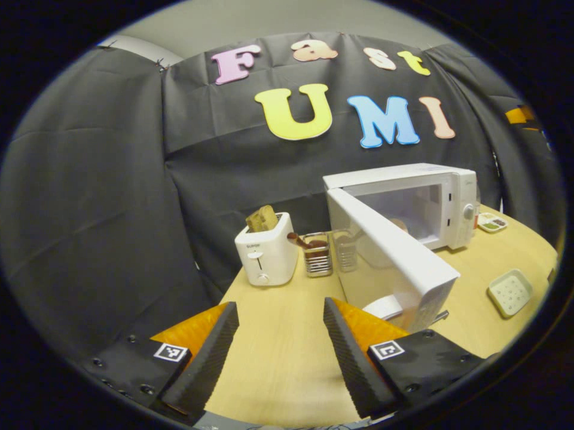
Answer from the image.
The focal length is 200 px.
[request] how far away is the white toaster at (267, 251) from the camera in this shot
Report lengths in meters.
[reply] 0.460 meters
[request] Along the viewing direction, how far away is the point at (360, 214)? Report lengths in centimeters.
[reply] 23.8 centimeters
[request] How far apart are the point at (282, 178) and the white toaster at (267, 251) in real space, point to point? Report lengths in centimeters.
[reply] 43.9 centimeters
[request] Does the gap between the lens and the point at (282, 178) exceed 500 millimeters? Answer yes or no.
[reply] yes
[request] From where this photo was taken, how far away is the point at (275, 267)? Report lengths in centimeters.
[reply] 47.6 centimeters
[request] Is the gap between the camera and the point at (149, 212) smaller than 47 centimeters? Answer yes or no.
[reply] no
